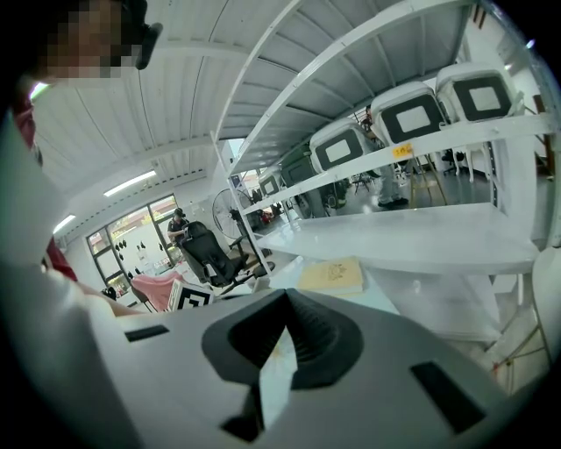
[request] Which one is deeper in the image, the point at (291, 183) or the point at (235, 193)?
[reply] In terms of distance to the camera, between the point at (235, 193) and the point at (291, 183) the larger belongs to the point at (235, 193).
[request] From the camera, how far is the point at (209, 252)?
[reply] The point at (209, 252) has a depth from the camera of 134 cm.
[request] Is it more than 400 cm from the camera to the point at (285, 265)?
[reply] no
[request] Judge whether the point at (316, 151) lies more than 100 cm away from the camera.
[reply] no
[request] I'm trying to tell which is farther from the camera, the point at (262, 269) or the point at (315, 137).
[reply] Of the point at (262, 269) and the point at (315, 137), the one sitting further away is the point at (262, 269).
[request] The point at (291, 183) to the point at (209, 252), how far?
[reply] The distance of the point at (291, 183) from the point at (209, 252) is about 115 cm.
